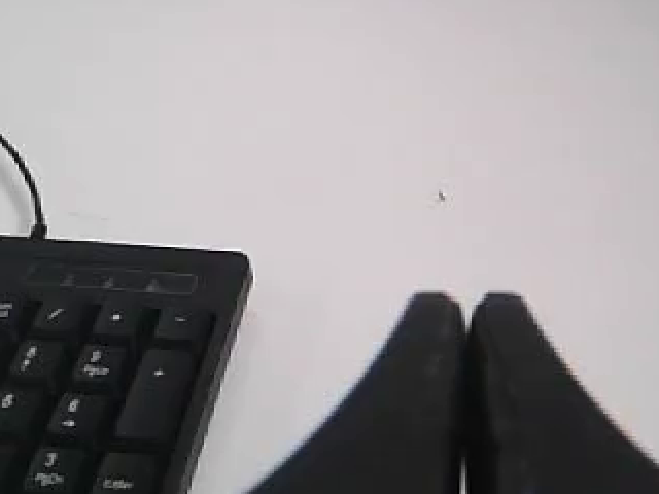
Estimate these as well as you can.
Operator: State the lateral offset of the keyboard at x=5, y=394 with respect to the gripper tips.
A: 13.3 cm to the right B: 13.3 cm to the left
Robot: B
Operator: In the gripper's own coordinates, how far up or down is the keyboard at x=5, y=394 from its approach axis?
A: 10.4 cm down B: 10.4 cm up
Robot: A
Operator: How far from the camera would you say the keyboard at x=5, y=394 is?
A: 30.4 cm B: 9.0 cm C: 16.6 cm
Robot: A
